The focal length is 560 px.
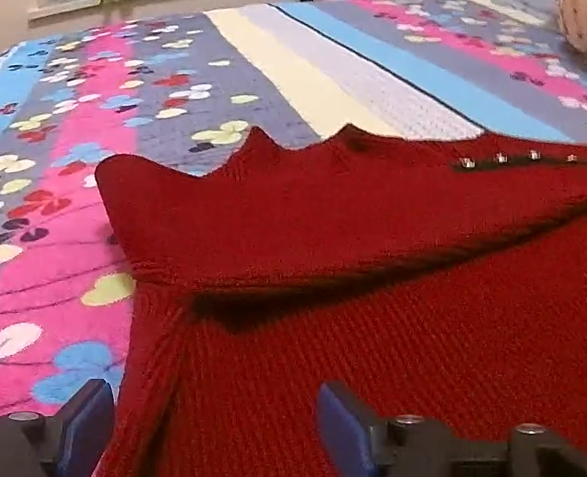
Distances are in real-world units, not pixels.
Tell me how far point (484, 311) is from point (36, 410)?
0.902ft

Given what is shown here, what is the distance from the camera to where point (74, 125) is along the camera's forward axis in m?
0.721

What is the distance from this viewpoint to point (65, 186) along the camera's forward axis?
1.818 feet

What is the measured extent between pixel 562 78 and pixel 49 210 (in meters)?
0.866

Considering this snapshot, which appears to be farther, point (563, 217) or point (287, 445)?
point (563, 217)

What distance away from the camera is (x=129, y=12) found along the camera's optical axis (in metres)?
1.894

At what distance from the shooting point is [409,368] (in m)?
0.293

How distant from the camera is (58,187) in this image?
0.555m

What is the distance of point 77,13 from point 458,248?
6.301ft

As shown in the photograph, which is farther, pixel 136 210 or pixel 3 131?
pixel 3 131

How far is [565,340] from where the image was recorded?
304 millimetres

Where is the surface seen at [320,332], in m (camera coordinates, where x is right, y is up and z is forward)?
(0.016, -0.054, 0.320)

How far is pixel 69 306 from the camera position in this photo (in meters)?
0.371

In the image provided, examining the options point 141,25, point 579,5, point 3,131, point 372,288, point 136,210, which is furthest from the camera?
point 141,25

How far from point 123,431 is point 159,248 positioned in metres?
0.163

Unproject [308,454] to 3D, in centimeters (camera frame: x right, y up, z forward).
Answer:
(0.9, -10.1, 24.8)

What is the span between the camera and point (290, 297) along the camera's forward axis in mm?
347
